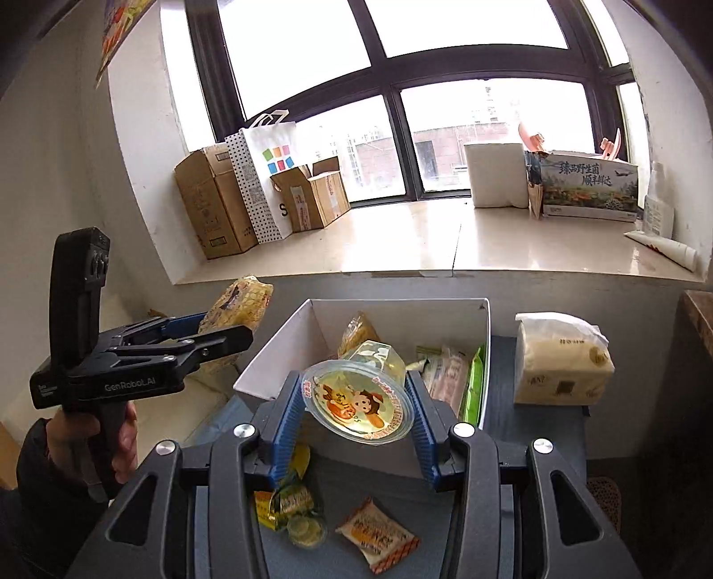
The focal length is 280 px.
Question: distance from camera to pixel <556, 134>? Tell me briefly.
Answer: About 560 millimeters.

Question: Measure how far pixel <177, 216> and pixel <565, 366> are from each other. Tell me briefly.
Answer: The distance is about 1142 millimeters.

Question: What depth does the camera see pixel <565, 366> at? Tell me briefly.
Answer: Around 248 millimeters.

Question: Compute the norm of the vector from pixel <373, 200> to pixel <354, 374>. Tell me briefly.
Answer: 963 millimeters or so.

